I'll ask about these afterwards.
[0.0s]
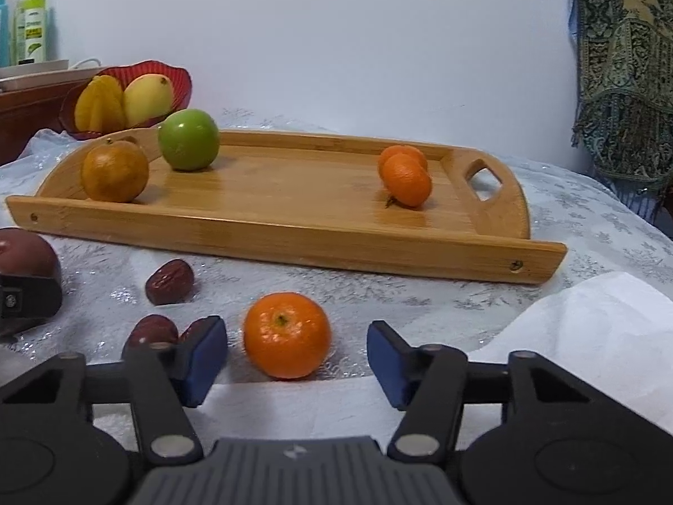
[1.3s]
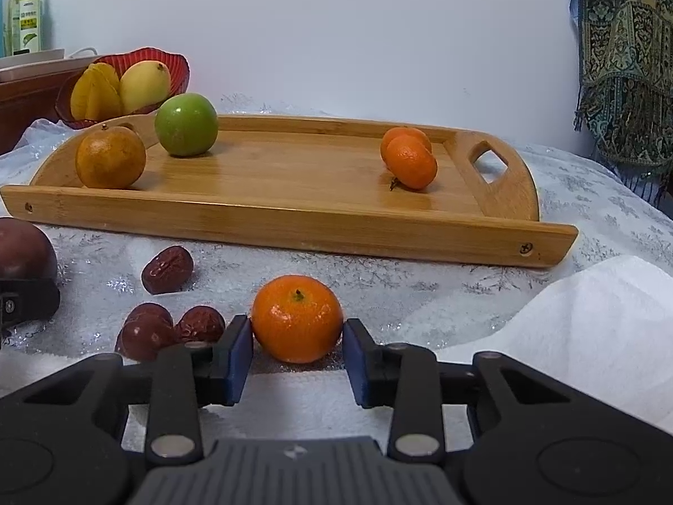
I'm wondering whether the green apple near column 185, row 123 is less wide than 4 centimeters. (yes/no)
no
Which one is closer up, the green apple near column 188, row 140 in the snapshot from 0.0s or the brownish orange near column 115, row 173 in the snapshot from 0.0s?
the brownish orange
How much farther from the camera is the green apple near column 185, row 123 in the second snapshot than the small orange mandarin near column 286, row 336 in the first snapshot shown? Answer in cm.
19.3 centimeters
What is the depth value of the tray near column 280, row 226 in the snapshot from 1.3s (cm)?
23.0 centimeters
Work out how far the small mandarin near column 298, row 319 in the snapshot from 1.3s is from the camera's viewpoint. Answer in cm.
13.2 centimeters
